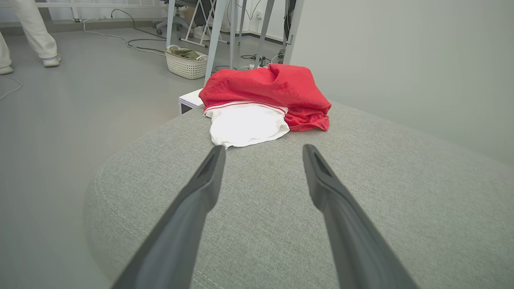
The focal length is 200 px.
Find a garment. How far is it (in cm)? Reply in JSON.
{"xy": [279, 85], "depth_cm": 32.7}
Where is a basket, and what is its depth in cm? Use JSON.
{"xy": [188, 68], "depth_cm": 134.4}
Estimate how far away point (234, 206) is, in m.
0.23
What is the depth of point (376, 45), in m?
0.61
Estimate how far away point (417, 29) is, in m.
0.54
